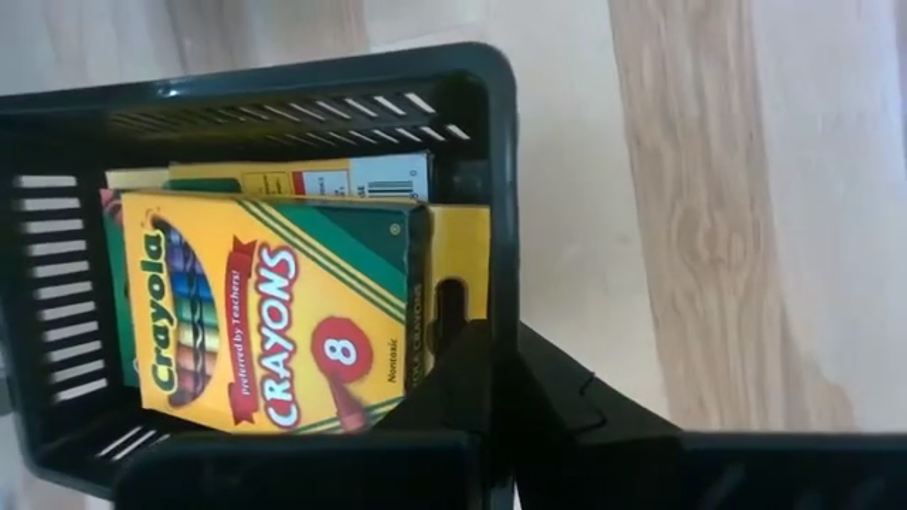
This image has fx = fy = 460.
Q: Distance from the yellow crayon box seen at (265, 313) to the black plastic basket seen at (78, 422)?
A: 9 cm
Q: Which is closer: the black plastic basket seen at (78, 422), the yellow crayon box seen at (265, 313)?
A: the yellow crayon box
